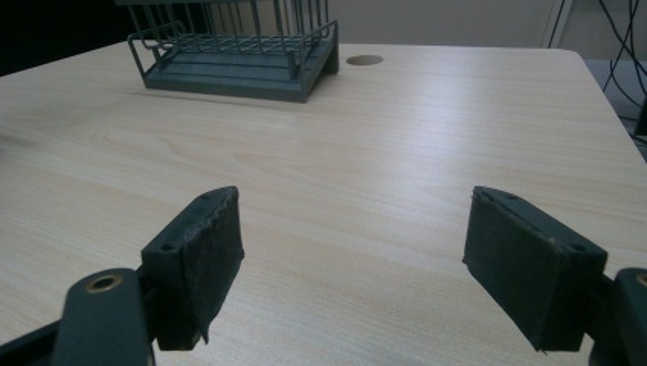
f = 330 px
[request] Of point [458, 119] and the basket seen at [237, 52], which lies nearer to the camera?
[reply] Point [458, 119].
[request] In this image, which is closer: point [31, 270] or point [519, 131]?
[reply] Point [31, 270].
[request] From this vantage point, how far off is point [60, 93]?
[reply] 0.42m.
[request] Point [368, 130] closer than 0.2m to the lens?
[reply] No.
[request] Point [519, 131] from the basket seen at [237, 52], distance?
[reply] 0.32m.
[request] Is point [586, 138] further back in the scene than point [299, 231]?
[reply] Yes.
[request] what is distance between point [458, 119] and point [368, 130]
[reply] 0.08m.
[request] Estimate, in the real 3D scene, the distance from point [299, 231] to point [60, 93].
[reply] 0.43m.
